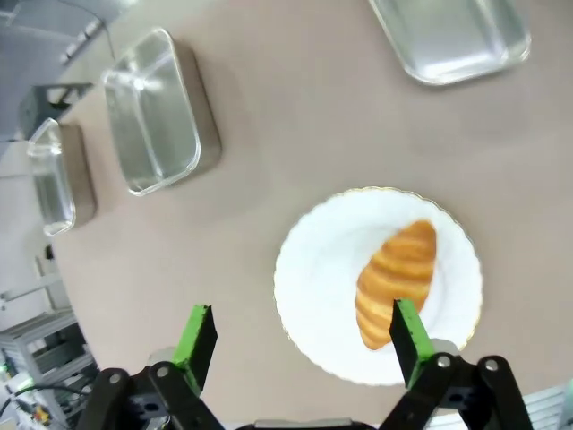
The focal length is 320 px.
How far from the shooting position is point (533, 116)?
23.7 centimetres

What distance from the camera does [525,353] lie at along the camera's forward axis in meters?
0.275

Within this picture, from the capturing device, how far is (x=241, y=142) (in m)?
0.355

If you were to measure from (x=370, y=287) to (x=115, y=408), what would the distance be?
0.245m

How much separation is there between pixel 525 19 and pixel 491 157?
161 millimetres

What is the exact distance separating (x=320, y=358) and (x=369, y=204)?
0.187 meters

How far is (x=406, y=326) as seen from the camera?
10.9 cm

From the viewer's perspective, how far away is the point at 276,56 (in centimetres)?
32.2

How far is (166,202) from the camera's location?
0.410 m

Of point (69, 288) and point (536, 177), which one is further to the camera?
point (69, 288)

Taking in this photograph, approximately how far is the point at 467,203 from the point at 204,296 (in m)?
0.337

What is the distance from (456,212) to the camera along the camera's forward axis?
0.935 ft

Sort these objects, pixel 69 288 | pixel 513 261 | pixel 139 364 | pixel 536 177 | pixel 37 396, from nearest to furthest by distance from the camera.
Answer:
1. pixel 536 177
2. pixel 513 261
3. pixel 139 364
4. pixel 69 288
5. pixel 37 396

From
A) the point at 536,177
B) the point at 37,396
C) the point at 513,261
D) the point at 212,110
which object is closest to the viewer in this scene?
the point at 536,177

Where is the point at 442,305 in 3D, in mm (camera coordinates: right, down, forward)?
(160, 85, 298)

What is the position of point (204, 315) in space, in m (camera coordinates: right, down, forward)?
(-0.034, 0.039, 0.128)

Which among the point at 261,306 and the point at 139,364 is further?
the point at 139,364

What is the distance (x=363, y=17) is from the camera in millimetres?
281

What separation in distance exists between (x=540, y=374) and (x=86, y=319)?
771mm

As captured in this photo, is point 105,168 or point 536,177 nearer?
point 536,177

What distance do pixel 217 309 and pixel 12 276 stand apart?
3.575 m

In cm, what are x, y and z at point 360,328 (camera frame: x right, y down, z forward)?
(7.5, 10.8, 31.2)

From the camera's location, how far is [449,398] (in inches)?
3.26
